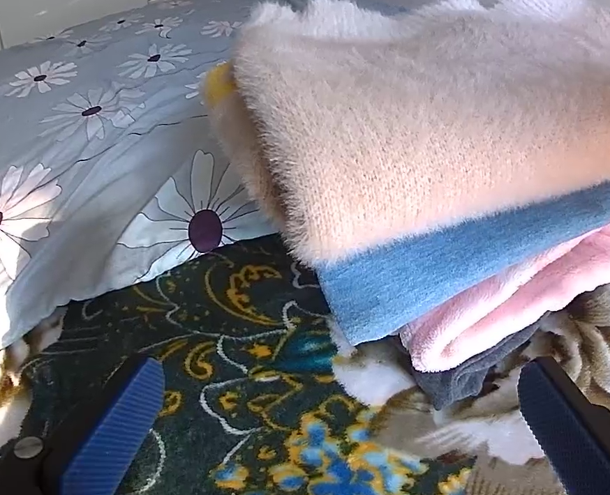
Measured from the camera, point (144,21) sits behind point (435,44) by 0.874 metres.
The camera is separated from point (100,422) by 0.078 metres.
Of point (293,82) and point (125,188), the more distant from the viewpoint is point (125,188).
